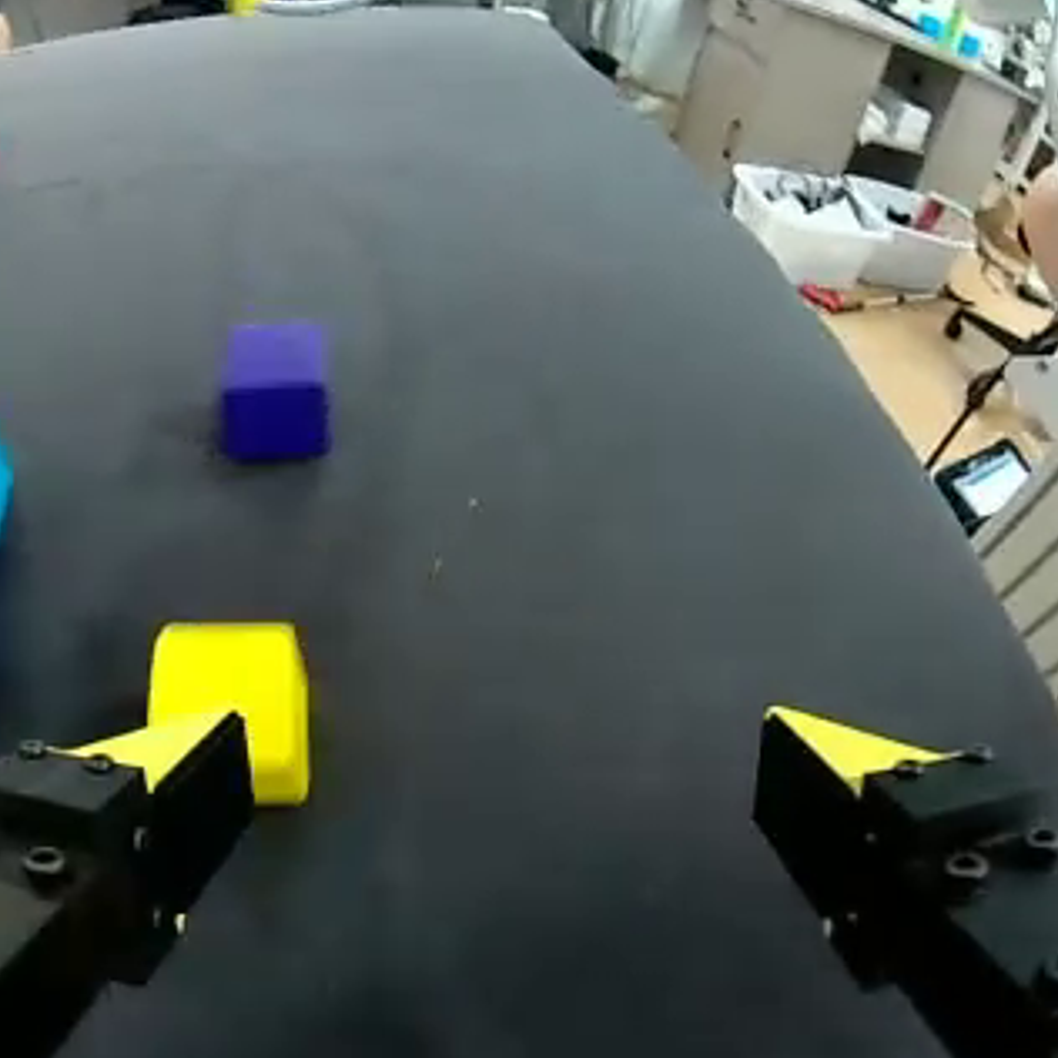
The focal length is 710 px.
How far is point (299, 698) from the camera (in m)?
0.141
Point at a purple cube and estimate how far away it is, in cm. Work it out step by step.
Pixel: (279, 359)
Opposite edges: (276, 323), (276, 460)
Size in pixels = 460 − 323 = 137 px
Physical size ≈ 4.2 cm
Depth = focal length × physical size ÷ size in pixels = 710 × 4.2 ÷ 137 = 21.8 cm
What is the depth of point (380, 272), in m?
0.284
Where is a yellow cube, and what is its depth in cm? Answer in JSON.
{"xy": [212, 671], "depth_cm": 13.6}
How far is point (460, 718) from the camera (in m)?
0.168
